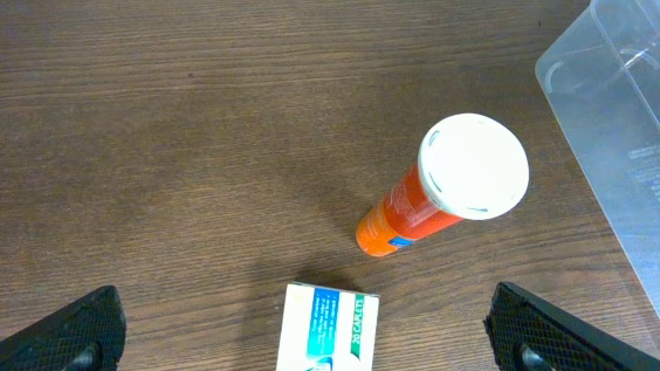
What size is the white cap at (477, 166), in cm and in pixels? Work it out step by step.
Real span ≈ 3.4 cm
Edges: (419, 166), (528, 166)
Apparent span = 528 - 419 = 109 px
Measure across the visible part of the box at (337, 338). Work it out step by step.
Real span ≈ 5.0 cm
Edges: (281, 331), (374, 343)
Apparent span = √((374 - 281)² + (343 - 331)²) = 94 px
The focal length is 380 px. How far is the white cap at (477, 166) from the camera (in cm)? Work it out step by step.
Distance = focal length × real span / apparent span = 380 × 3.4 / 109 = 11.9 cm
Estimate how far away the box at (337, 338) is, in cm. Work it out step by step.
Distance = focal length × real span / apparent span = 380 × 5.0 / 94 = 20.2 cm
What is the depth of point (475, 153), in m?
0.118
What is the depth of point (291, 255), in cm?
23.9
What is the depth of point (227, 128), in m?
0.266
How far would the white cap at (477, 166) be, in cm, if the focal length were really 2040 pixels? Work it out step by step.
Distance = focal length × real span / apparent span = 2040 × 3.4 / 109 = 63.6 cm
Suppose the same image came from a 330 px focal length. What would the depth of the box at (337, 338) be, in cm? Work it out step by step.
Distance = focal length × real span / apparent span = 330 × 5.0 / 94 = 17.6 cm
